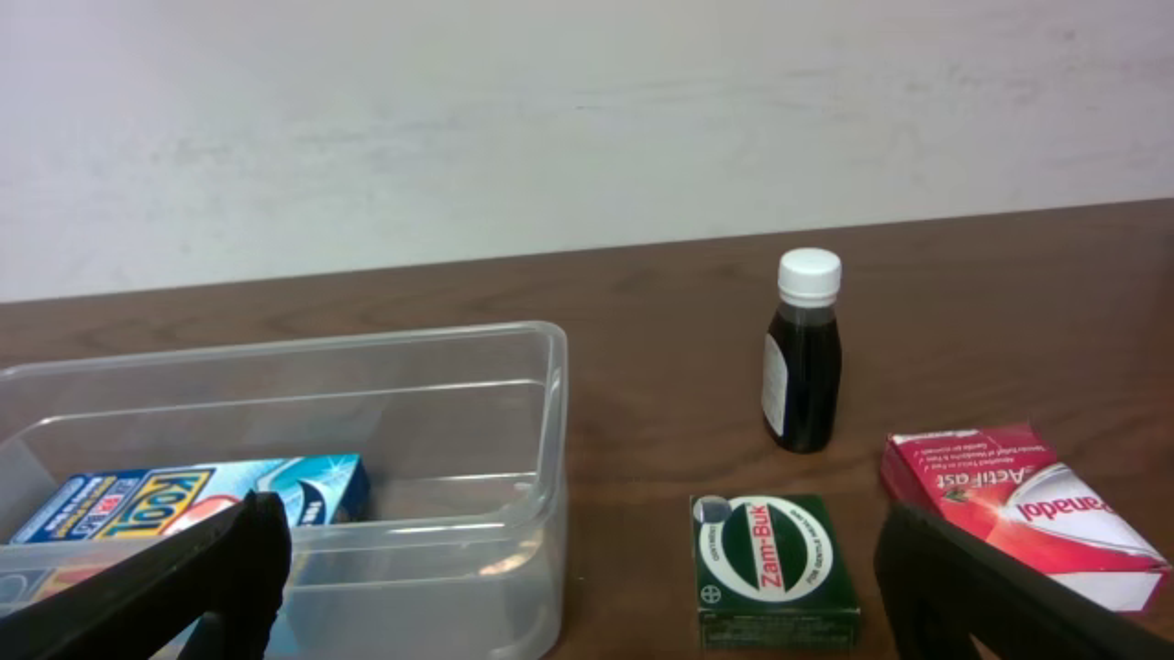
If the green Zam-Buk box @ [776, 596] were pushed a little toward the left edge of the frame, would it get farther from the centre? No.
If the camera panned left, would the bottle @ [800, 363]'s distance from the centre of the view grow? Yes.
